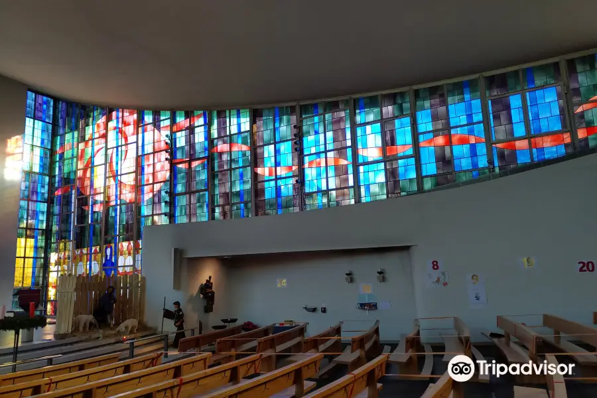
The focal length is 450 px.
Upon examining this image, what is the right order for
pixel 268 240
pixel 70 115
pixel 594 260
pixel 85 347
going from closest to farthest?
1. pixel 594 260
2. pixel 85 347
3. pixel 268 240
4. pixel 70 115

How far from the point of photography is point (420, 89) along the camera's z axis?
11906mm

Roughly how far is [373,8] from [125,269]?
36.4 feet

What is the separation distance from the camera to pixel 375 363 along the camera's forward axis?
4.54 m

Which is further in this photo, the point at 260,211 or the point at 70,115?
the point at 70,115

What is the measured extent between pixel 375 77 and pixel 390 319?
6.03 metres

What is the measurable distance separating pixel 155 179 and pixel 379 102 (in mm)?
7711

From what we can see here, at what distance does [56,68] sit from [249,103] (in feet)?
18.2

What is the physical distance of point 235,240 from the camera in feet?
36.7

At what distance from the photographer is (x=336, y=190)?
1226 cm

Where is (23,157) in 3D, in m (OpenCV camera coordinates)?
(-9.84, -1.48, 16.00)

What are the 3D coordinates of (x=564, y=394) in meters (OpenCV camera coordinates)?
(2.15, 1.58, 3.61)

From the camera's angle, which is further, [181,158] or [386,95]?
[181,158]

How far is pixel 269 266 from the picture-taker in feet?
37.8

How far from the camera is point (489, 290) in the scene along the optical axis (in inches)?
324

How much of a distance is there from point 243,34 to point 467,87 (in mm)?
5758

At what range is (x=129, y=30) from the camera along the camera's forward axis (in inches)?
393

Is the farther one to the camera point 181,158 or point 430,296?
point 181,158

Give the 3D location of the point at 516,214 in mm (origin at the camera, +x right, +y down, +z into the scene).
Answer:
(3997, 286, 8203)

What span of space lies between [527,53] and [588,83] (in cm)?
149

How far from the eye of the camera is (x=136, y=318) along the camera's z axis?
1122cm

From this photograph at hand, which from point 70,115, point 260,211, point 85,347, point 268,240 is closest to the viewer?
point 85,347

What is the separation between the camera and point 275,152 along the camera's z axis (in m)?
13.2
